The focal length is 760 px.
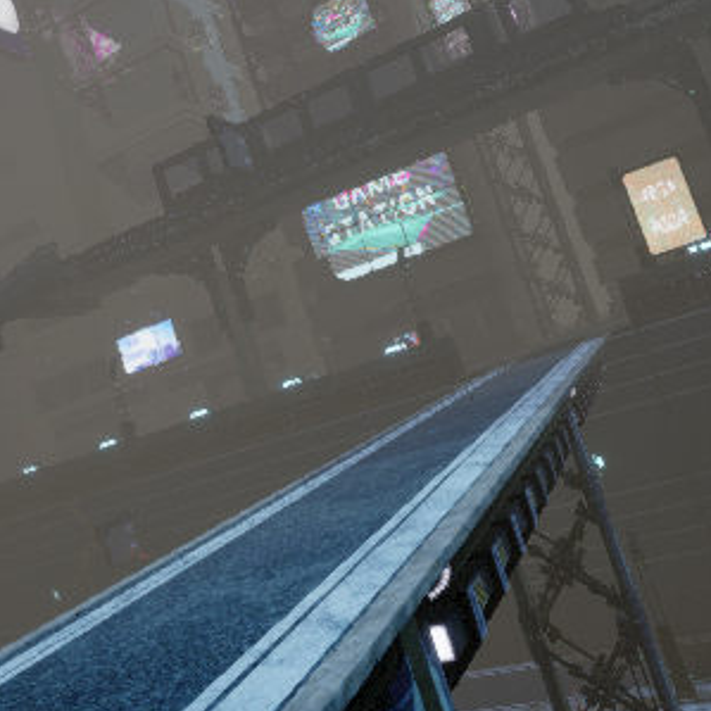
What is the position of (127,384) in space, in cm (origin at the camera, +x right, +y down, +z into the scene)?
(-1752, 190, 5837)

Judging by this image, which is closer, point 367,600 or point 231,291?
point 367,600

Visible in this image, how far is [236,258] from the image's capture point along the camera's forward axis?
41.1m

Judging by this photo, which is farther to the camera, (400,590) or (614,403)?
(614,403)

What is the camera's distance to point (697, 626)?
3139 centimetres

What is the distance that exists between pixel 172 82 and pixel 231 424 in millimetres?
30380

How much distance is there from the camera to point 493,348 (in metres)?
43.6

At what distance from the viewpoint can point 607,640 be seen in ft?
107

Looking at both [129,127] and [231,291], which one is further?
[129,127]

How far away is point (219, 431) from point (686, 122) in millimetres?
28818

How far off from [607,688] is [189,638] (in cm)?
1630

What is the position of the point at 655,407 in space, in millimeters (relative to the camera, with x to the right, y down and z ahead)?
(11865, 1904, 30836)

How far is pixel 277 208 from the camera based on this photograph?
39194mm

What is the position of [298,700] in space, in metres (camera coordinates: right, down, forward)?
(-0.32, 1.85, 4.35)

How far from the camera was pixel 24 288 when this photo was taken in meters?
38.1

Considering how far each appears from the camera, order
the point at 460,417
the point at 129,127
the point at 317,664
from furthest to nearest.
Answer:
the point at 129,127, the point at 460,417, the point at 317,664

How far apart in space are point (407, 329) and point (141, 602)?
37635mm

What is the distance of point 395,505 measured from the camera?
9.20 meters

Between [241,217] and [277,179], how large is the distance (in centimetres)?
331

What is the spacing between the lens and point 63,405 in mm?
60846

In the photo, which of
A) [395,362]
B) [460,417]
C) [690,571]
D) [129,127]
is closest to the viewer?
[460,417]

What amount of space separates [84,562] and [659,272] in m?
32.5

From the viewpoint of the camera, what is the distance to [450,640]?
25.9 ft
